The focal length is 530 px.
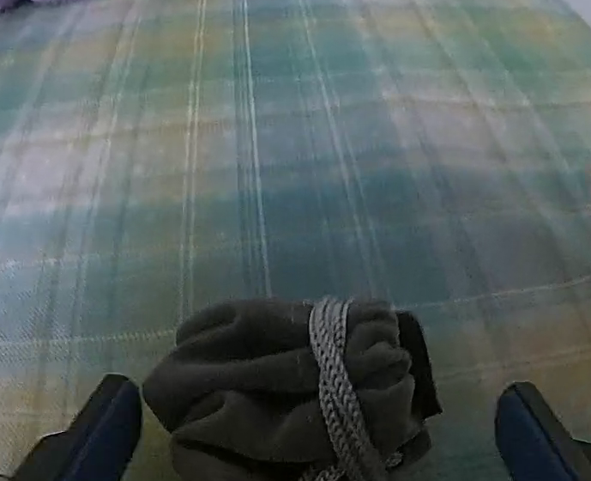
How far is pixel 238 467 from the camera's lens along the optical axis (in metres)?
0.098

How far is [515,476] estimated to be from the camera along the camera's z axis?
0.318 ft

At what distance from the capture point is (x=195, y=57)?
0.773 feet

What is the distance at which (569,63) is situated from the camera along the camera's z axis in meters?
0.239

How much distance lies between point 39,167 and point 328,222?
11.7 cm

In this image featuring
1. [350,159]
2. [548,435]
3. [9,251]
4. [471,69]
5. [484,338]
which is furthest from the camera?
[471,69]

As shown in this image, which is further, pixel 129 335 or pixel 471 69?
pixel 471 69

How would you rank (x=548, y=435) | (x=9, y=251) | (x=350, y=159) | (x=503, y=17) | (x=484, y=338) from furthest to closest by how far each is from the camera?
(x=503, y=17)
(x=350, y=159)
(x=9, y=251)
(x=484, y=338)
(x=548, y=435)

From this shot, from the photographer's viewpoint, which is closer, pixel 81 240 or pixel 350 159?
pixel 81 240

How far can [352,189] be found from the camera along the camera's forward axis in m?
0.179

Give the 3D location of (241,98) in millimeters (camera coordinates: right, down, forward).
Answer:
(-23, -59, 214)

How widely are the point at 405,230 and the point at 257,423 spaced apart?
9.0 cm

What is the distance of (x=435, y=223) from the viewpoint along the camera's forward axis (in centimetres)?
16.9

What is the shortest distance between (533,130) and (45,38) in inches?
10.12

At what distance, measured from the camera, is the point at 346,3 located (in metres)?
0.271

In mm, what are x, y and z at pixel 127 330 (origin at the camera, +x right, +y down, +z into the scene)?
(-49, 26, 145)

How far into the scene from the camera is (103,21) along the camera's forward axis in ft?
0.874

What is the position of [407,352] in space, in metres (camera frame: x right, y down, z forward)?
(0.022, 0.023, 0.103)

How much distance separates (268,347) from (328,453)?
0.026 metres

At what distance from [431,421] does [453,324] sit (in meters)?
0.031

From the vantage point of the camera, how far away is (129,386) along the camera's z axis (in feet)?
0.359

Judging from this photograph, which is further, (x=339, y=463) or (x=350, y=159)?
(x=350, y=159)
